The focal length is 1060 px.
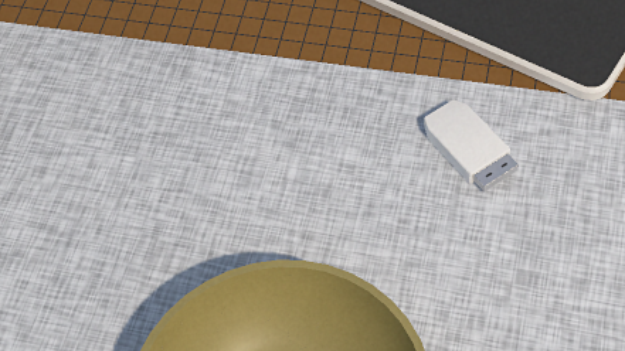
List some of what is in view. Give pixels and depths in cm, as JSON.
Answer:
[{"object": "plug", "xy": [469, 145], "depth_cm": 44.1}]

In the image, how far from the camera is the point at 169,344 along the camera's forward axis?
1.266 ft

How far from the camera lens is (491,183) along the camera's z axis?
1.421 ft

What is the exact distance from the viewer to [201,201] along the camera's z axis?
44.6 centimetres

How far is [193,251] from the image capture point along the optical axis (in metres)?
0.434

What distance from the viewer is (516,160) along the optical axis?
1.458ft
